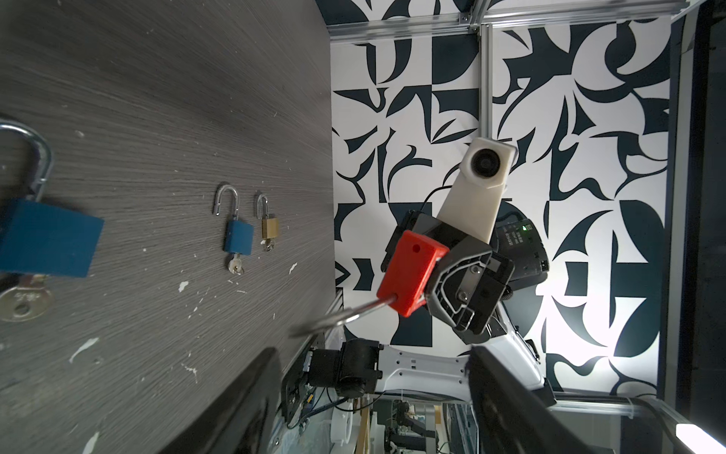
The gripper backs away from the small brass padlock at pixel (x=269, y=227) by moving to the right.
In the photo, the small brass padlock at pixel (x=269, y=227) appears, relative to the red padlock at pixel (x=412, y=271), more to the left.
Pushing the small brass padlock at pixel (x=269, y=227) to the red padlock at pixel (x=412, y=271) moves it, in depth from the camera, closer
